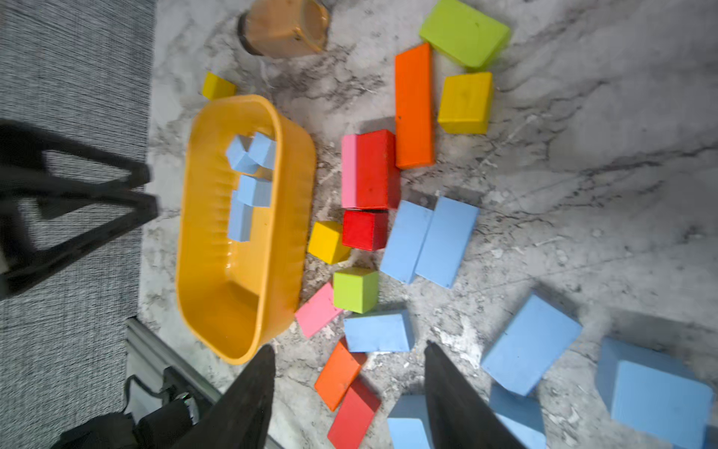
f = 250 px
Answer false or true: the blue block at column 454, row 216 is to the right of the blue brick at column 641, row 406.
false
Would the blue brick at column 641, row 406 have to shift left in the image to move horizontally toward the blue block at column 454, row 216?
yes
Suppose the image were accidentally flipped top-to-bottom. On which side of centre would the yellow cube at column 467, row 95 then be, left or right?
right
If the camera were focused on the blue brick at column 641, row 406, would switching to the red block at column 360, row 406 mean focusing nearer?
no
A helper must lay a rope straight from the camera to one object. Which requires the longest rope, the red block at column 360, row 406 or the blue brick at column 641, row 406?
the red block
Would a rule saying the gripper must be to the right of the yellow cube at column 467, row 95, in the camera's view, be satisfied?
no
